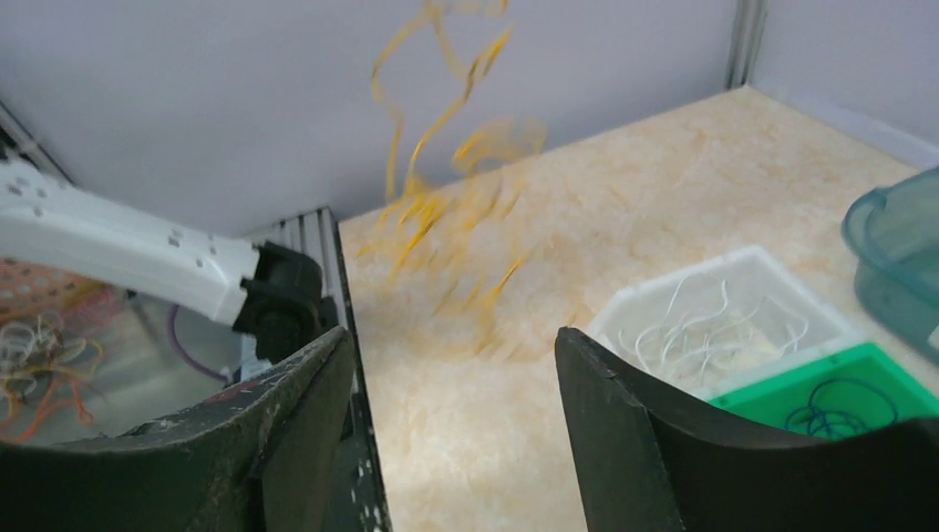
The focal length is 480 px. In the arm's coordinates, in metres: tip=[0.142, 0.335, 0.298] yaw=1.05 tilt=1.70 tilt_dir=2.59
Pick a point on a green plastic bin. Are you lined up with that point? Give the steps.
Green plastic bin: pixel (868, 394)
Where the gripper would land if lowered vertically: below the image
Offset right in the image: about 0.259 m
Offset up in the image: about 0.092 m
Image right, in the arm's axes = (cos(yaw), sin(yaw)) = (cos(1.05), sin(1.05)) = (0.498, 0.867)
Image up, in the arm's axes = (-sin(yaw), cos(yaw)) = (-0.867, 0.498)
Move = offset right * image right + offset up * image up = 0.259 * (0.498, 0.867) + 0.092 * (-0.867, 0.498) = (0.049, 0.270) m
New position = tip + move = (0.142, 0.335) + (0.049, 0.270) = (0.191, 0.605) m
Length of the move = sqrt(0.049^2 + 0.270^2) = 0.274 m
Lined up (within 0.02 m)? 0.274 >= 0.02, so no
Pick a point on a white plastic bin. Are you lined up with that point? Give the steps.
White plastic bin: pixel (715, 340)
Where the gripper would land if lowered vertically: below the image
Offset right in the image: about 0.200 m
Offset up in the image: about 0.194 m
Image right, in the arm's axes = (cos(yaw), sin(yaw)) = (cos(1.05), sin(1.05)) = (0.498, 0.867)
Image up, in the arm's axes = (-sin(yaw), cos(yaw)) = (-0.867, 0.498)
Move = offset right * image right + offset up * image up = 0.200 * (0.498, 0.867) + 0.194 * (-0.867, 0.498) = (-0.069, 0.270) m
New position = tip + move = (0.142, 0.335) + (-0.069, 0.270) = (0.073, 0.605) m
Length of the move = sqrt((-0.069)^2 + 0.270^2) = 0.279 m
Lined up (within 0.02 m)? 0.279 >= 0.02, so no
